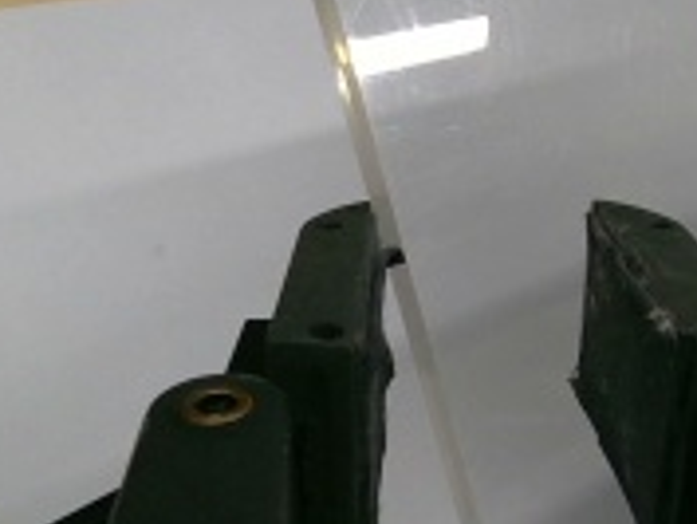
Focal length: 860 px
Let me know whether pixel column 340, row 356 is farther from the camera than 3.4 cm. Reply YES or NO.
YES.
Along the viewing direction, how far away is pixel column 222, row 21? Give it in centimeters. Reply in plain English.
Somewhere near 33.3 cm.
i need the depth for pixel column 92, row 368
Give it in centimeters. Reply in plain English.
Approximately 24.3 cm.
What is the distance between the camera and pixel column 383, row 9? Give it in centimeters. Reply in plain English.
11.4 cm, roughly.
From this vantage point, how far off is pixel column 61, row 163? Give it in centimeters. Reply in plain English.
Pixel column 61, row 163 sits about 27.8 cm away.
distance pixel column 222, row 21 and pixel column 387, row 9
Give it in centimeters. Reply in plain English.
I'd say 23.2 cm.
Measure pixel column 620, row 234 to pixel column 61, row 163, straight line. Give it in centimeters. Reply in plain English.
approx 21.7 cm
